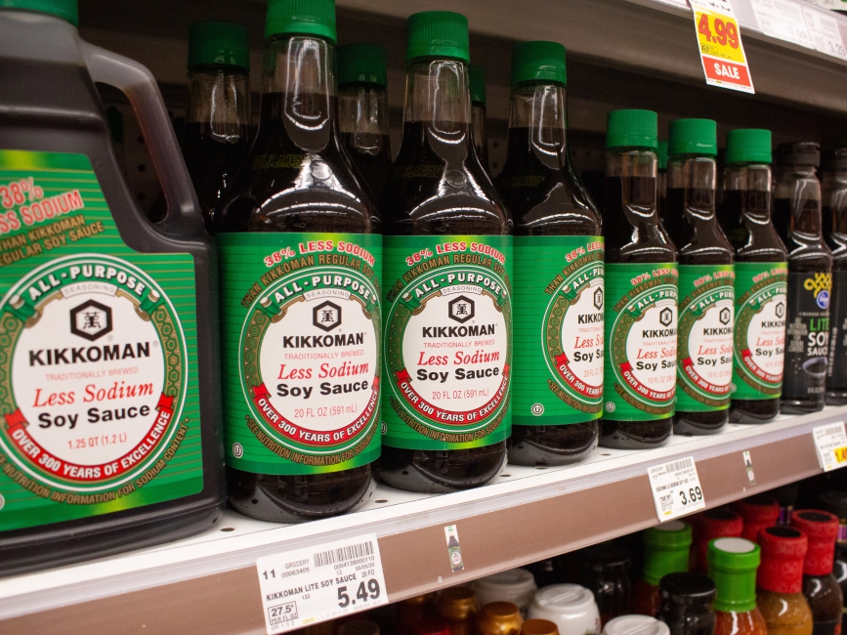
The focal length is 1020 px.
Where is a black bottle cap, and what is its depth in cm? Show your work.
Position in the image: (687, 588)
Edges: (658, 585), (714, 591)
Size in the image = √((714 − 658)² + (591 − 585)²) = 56 px
True size ≈ 3.4 cm
Depth = focal length × true size / size in the image = 1020 × 3.4 / 56 = 61.9 cm
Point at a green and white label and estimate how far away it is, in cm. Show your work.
Position in the image: (300, 350)
Edges: (298, 232), (302, 473)
Size in the image = √((302 − 298)² + (473 − 232)²) = 241 px
True size ≈ 10.9 cm
Depth = focal length × true size / size in the image = 1020 × 10.9 / 241 = 46.1 cm
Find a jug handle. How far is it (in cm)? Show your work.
Position in the image: (149, 128)
Edges: (85, 42), (200, 228)
Size in the image = √((200 − 85)² + (228 − 42)²) = 219 px
True size ≈ 9.4 cm
Depth = focal length × true size / size in the image = 1020 × 9.4 / 219 = 43.8 cm
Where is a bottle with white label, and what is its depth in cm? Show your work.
Position in the image: (443, 281)
Edges: (439, 12), (446, 488)
Size in the image = √((446 − 439)² + (488 − 12)²) = 476 px
True size ≈ 24.1 cm
Depth = focal length × true size / size in the image = 1020 × 24.1 / 476 = 51.6 cm
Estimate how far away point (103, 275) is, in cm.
41.8
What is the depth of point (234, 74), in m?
0.543
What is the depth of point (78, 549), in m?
0.414
